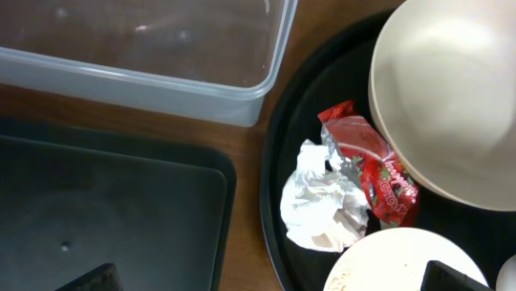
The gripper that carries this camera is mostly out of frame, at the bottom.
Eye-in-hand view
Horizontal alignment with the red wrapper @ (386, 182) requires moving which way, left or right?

Right.

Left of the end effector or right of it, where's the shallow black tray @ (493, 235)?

Right.

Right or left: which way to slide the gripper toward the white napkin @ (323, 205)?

Right.

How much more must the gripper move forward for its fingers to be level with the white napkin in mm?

131 mm.

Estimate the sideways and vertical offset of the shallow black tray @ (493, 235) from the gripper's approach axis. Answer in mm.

Right by 200 mm; down by 105 mm.

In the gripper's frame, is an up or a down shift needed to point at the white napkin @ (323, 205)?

Down.

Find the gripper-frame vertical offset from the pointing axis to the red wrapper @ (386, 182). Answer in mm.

Down by 47 mm.

